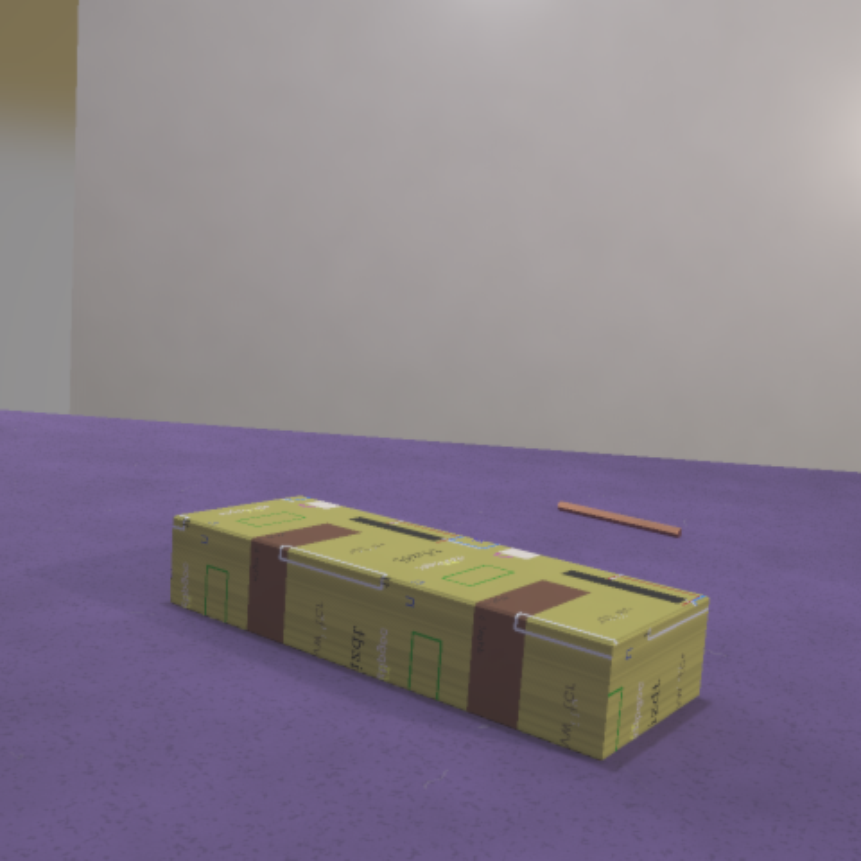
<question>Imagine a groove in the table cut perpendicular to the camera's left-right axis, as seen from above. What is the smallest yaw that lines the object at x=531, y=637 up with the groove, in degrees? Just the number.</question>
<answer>51</answer>
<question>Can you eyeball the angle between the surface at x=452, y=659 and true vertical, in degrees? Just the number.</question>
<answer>0</answer>
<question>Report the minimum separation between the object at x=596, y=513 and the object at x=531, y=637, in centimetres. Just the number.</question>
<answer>19.0</answer>
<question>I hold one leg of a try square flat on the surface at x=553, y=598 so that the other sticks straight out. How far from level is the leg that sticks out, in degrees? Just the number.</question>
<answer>90</answer>
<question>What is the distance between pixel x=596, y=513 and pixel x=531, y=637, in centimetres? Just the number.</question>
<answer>28.1</answer>
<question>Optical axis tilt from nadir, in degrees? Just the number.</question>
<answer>82</answer>
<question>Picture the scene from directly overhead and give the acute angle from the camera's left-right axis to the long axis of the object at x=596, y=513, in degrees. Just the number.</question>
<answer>43</answer>
